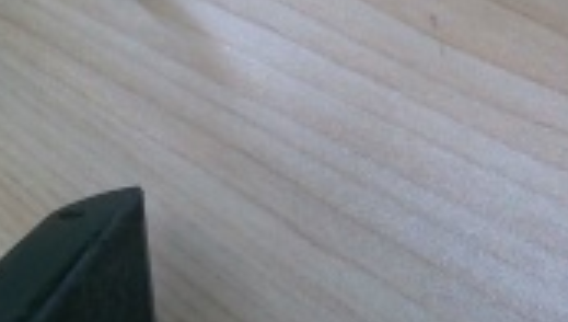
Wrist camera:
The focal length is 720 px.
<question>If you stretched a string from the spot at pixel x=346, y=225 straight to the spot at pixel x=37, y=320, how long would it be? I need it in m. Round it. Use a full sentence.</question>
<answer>Measured in 3D, the distance from the spot at pixel x=346, y=225 to the spot at pixel x=37, y=320 is 0.06m.</answer>
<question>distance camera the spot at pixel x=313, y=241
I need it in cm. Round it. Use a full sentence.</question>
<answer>From the viewpoint of this photo, the spot at pixel x=313, y=241 is 11cm away.</answer>
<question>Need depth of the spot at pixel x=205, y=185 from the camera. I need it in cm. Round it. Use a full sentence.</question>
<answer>The distance between the lens and the spot at pixel x=205, y=185 is 12cm.</answer>
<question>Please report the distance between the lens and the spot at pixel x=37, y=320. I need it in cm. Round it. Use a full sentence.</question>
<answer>Looking through the camera, the spot at pixel x=37, y=320 is about 6cm away.</answer>
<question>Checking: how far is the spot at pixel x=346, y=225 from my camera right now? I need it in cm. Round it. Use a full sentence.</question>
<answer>Looking through the camera, the spot at pixel x=346, y=225 is about 11cm away.</answer>
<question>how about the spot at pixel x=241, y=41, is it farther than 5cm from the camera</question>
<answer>Yes.</answer>
